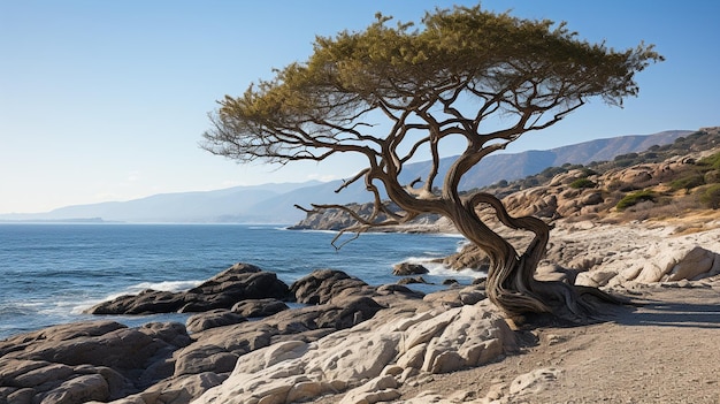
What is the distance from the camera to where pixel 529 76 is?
12.2 m

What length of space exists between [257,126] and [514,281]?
22.2 ft

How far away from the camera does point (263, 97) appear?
1275cm

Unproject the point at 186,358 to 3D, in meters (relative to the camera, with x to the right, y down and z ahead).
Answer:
(-4.16, 3.76, 13.55)

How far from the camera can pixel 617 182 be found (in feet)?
188

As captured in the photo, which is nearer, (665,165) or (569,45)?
(569,45)

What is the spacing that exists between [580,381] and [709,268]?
42.5 feet

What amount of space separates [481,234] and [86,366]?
9070 millimetres

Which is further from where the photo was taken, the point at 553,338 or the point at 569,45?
the point at 569,45

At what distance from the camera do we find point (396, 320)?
1193 centimetres

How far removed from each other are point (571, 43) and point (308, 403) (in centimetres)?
897

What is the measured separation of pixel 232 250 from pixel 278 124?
69.2 m

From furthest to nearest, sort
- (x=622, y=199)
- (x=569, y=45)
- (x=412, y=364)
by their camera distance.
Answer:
(x=622, y=199)
(x=569, y=45)
(x=412, y=364)

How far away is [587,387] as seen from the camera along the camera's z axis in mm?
6656

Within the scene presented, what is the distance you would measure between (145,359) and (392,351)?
808cm

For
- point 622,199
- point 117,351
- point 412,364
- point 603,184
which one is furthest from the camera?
point 603,184

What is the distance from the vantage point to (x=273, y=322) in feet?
56.2

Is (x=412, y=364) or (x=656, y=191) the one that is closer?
(x=412, y=364)

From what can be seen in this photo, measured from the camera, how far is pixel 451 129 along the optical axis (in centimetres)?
1180

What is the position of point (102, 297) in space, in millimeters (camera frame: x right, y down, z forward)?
(-15088, 5603, 33062)

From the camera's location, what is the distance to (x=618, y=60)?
12609 mm

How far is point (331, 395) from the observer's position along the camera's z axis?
847 cm

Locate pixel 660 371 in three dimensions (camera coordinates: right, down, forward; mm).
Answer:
(3748, 2107, 7020)
